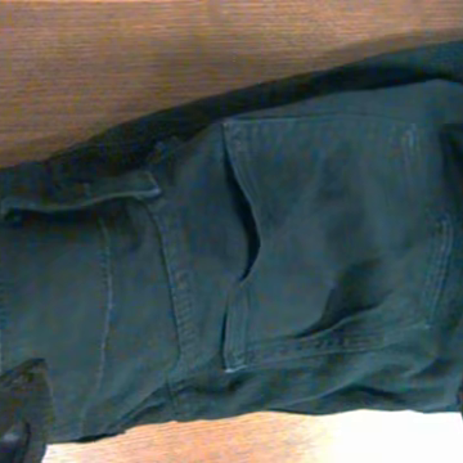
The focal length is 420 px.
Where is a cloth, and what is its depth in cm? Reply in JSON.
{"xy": [349, 225], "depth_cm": 24.0}
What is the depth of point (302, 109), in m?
0.229
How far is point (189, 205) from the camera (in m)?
0.193
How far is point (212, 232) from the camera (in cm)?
20.0
